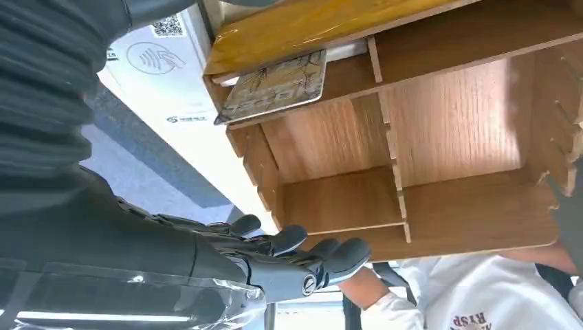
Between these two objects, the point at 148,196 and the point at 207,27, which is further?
the point at 148,196

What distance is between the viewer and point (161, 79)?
23.6cm

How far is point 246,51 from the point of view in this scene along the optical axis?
185 mm

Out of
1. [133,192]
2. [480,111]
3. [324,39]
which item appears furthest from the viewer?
[133,192]

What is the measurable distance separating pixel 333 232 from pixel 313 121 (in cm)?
8.9

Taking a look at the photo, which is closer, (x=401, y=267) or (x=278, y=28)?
(x=278, y=28)

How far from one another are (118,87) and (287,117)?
14.1 cm

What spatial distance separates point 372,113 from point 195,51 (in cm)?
13.8

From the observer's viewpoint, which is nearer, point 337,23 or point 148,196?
point 337,23

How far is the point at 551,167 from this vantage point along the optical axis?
0.645 ft

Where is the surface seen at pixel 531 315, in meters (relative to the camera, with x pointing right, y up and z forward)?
(0.583, -0.362, 0.719)

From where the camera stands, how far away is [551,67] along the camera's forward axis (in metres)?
0.175

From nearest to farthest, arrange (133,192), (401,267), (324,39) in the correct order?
(324,39), (401,267), (133,192)

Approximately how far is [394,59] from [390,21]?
0.096 feet

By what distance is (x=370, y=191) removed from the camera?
242 mm

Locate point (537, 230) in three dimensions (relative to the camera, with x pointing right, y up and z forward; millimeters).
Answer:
(171, -44, 204)

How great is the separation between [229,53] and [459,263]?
947mm

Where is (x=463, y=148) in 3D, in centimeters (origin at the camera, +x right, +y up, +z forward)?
(13.4, 1.5, 23.1)

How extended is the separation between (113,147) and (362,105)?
174.0cm

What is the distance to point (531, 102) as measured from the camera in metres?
0.204

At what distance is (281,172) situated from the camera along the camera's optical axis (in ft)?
0.893

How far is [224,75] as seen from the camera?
0.182m

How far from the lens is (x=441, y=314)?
80.3 cm
